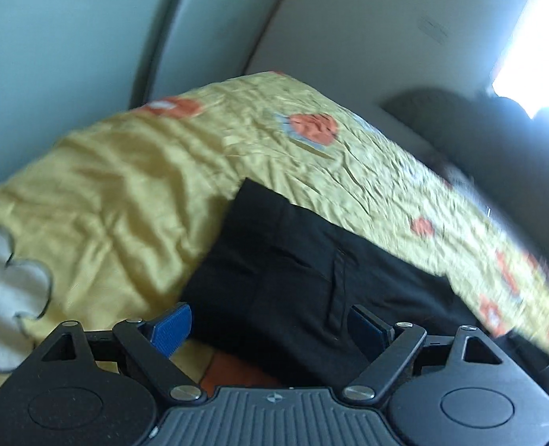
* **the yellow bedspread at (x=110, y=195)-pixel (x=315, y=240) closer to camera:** The yellow bedspread at (x=110, y=195)
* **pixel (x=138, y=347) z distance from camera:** 7.4 cm
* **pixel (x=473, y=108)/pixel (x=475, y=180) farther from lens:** Pixel (x=475, y=180)
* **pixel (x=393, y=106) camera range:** 135.9 cm
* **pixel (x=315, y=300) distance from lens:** 22.0 cm
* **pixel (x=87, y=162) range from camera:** 21.5 cm
